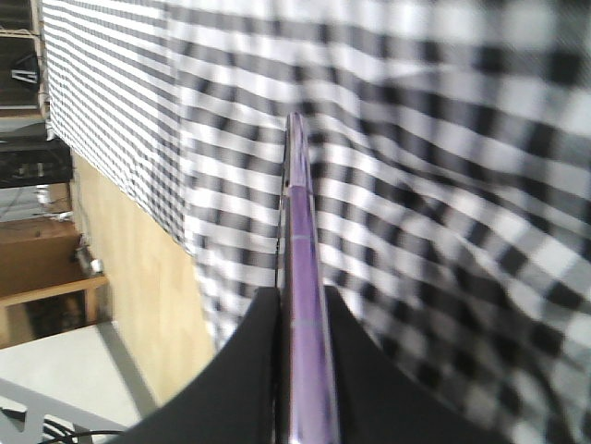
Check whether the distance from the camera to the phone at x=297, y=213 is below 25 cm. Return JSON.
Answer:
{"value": true}
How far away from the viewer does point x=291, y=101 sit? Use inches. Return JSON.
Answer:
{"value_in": 10}
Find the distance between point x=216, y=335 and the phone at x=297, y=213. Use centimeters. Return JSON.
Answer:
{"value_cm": 23}
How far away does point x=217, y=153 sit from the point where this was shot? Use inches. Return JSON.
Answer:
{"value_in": 11}
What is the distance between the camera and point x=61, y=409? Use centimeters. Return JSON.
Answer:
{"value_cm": 57}
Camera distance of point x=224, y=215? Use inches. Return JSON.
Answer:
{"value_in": 12}
